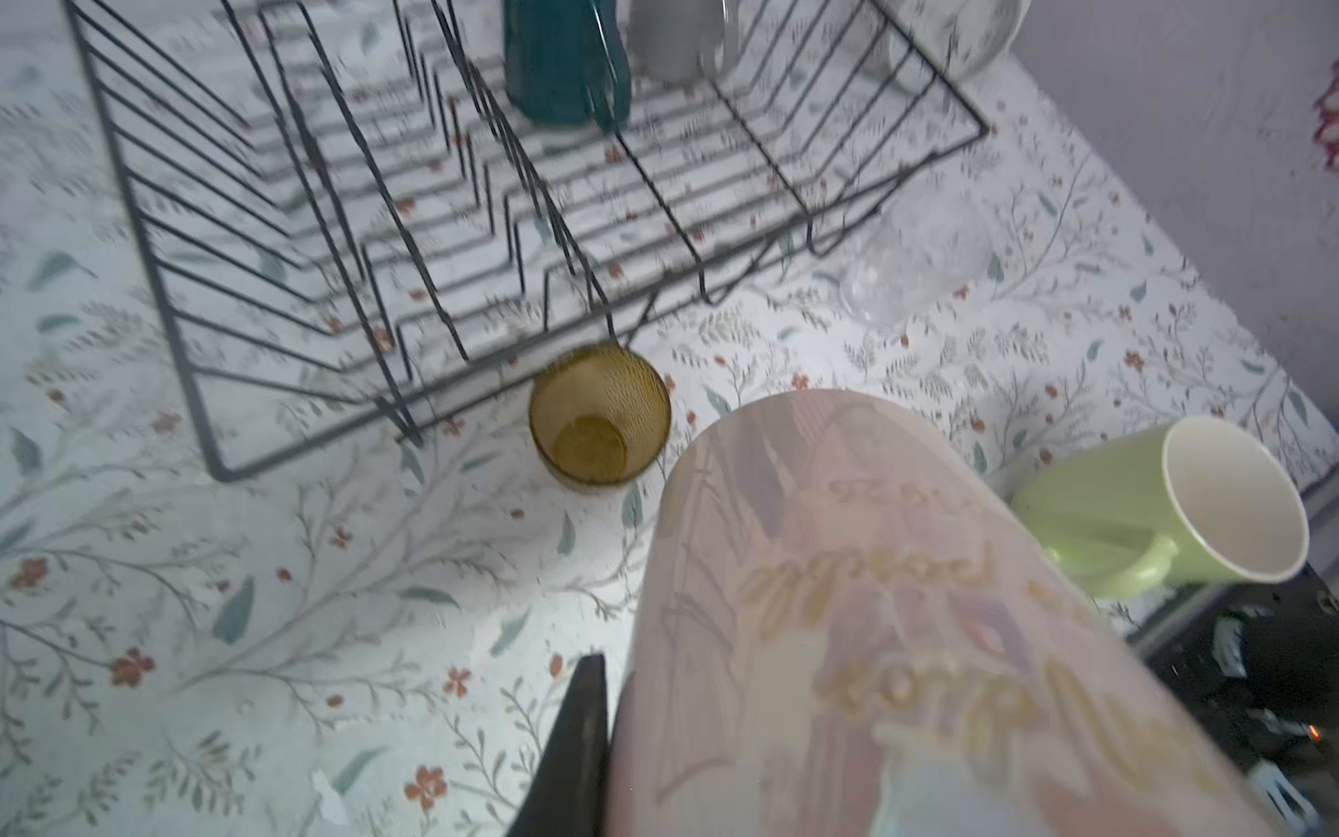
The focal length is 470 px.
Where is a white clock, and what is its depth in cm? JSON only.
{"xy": [964, 33], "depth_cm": 41.4}
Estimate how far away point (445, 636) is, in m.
0.258
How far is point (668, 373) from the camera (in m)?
0.326
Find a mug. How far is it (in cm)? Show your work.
Location: (1137, 518)
Edges: (1152, 429), (1166, 581)
Apparent size = sqrt((1166 - 1152)**2 + (581 - 429)**2) = 153 px
Physical size ~ 7.6 cm
Distance from the camera = focal length * physical size / apparent size = 470 * 7.6 / 153 = 23.3 cm
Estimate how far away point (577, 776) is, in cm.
6.2
